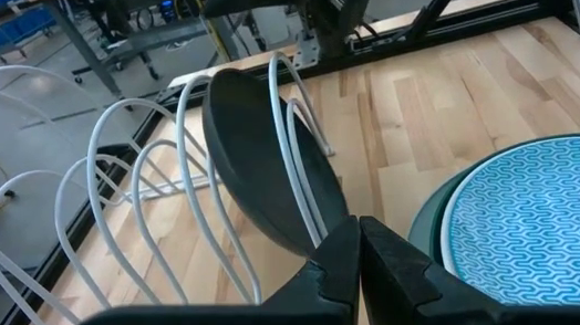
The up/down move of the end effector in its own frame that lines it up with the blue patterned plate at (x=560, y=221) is 8.0 cm down.
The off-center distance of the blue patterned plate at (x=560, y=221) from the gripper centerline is 17.5 cm right.
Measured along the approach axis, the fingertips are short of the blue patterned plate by 15.4 cm.
